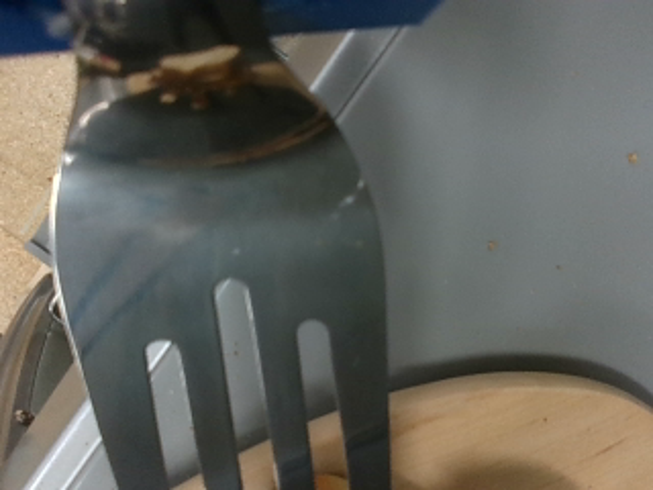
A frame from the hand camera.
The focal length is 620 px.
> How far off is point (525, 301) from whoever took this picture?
Depth: 16.3 centimetres.
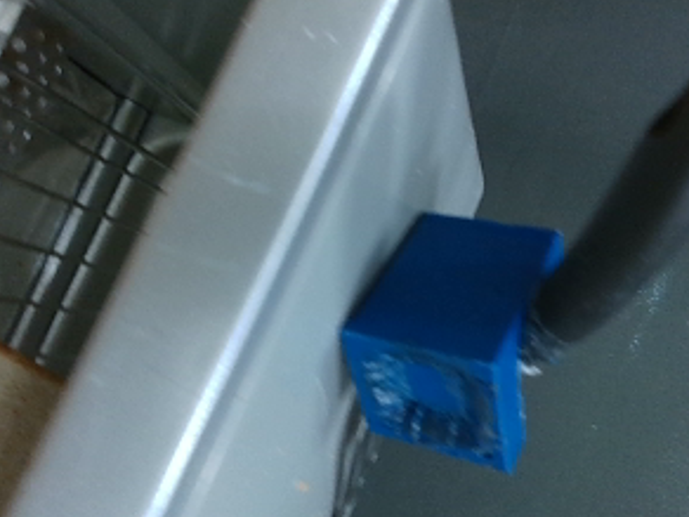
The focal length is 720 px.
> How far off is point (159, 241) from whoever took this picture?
Depth: 12.7 centimetres.
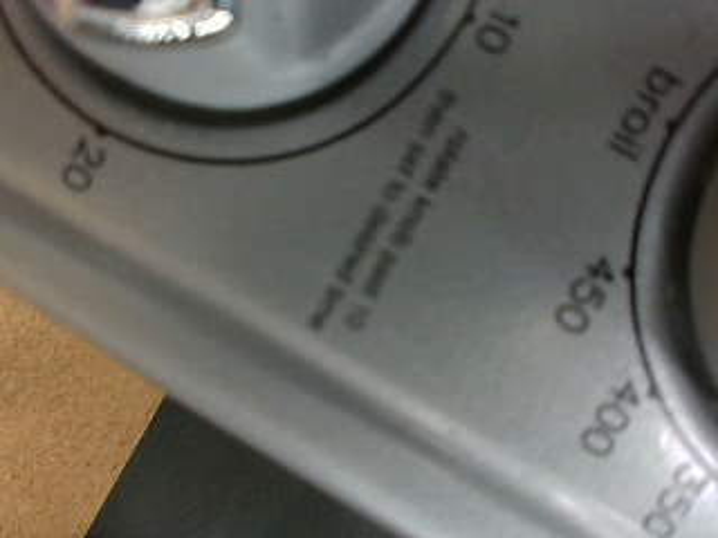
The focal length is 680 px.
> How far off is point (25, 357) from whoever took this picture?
Depth: 27.7 centimetres.
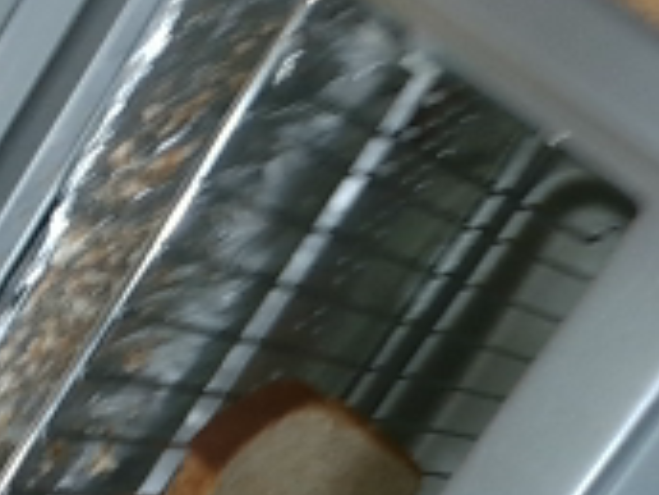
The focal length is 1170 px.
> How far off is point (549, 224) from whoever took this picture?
Depth: 45.3 centimetres.
